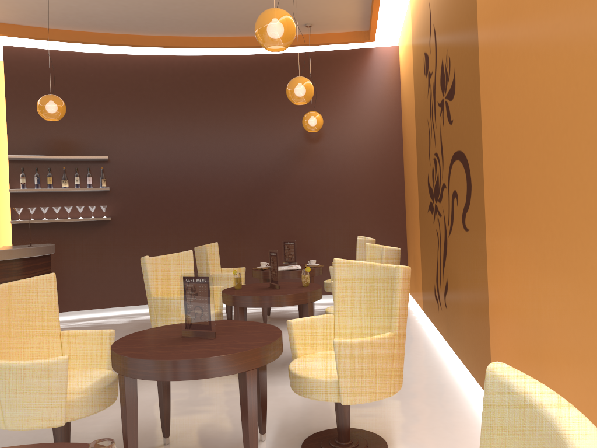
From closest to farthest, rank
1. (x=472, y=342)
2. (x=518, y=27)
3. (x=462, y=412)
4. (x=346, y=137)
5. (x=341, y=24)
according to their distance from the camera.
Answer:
1. (x=518, y=27)
2. (x=462, y=412)
3. (x=472, y=342)
4. (x=341, y=24)
5. (x=346, y=137)

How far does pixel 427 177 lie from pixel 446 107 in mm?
1274

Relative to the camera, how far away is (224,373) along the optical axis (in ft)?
7.58

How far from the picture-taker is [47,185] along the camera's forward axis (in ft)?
23.3

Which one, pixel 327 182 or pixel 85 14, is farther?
pixel 327 182

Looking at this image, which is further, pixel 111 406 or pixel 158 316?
pixel 158 316

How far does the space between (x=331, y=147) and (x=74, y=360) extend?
5503 millimetres

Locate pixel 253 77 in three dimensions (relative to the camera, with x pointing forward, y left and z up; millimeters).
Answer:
(7845, 677, 2216)

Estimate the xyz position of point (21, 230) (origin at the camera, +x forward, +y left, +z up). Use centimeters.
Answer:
(709, 379, -8)

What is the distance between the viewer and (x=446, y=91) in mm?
4223

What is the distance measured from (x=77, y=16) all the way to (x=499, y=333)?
6.35m

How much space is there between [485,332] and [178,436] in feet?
6.56

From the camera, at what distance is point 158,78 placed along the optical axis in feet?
25.3

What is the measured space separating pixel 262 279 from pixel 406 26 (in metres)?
3.74

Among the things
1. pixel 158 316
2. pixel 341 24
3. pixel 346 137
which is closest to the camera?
pixel 158 316

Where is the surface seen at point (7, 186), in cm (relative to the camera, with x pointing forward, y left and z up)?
(768, 432, 56)

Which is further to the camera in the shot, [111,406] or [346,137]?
[346,137]

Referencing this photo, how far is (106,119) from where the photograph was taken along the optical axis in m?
7.51

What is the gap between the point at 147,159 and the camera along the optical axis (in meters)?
7.66

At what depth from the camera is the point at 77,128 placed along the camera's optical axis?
7.38m

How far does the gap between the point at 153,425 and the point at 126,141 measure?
5.23 metres

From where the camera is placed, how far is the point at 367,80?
25.5 feet

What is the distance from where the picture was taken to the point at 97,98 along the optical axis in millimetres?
7481
